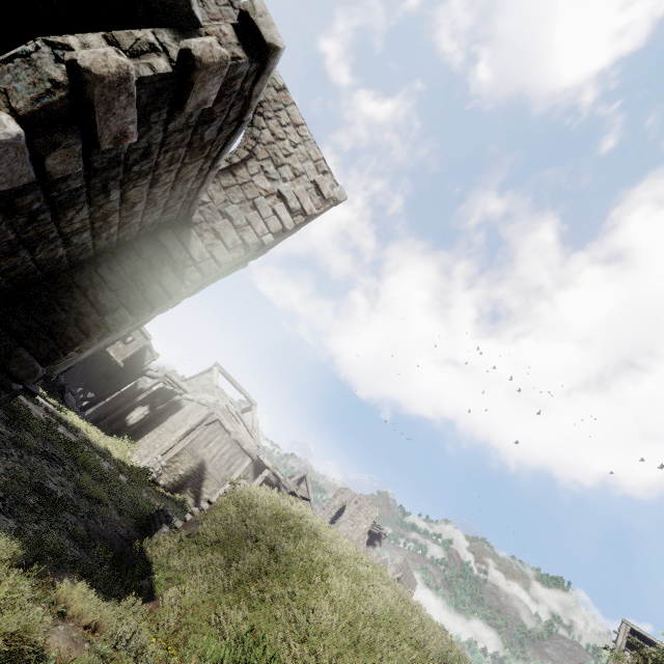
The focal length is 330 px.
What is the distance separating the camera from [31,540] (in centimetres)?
489

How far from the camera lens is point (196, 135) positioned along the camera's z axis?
406 cm

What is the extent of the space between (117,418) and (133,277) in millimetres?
23912

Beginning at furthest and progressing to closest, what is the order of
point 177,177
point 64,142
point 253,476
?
point 253,476 → point 177,177 → point 64,142

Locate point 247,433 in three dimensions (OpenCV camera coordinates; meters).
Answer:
(-6.01, 7.18, 23.58)

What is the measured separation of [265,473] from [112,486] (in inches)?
444

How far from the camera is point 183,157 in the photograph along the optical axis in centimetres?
441

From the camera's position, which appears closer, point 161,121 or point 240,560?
point 161,121

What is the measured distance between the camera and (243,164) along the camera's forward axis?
8.27m

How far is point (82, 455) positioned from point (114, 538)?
4765 millimetres

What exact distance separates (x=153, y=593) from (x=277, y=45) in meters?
8.06

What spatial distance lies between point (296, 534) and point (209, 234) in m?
6.86

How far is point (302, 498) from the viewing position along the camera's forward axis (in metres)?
23.0

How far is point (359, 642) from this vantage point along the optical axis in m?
4.60

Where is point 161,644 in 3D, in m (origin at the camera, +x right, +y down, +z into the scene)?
(-2.11, 3.86, 4.10)

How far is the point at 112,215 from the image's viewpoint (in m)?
4.90

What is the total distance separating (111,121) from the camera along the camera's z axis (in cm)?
271

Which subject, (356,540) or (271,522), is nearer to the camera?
(271,522)

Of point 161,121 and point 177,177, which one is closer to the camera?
point 161,121

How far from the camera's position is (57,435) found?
1155 cm

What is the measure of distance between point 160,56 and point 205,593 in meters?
7.26

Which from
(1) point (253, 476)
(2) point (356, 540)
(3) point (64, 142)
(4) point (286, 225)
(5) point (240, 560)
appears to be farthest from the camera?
(2) point (356, 540)

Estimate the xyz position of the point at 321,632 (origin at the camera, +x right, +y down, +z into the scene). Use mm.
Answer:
(-153, 4209, 4652)
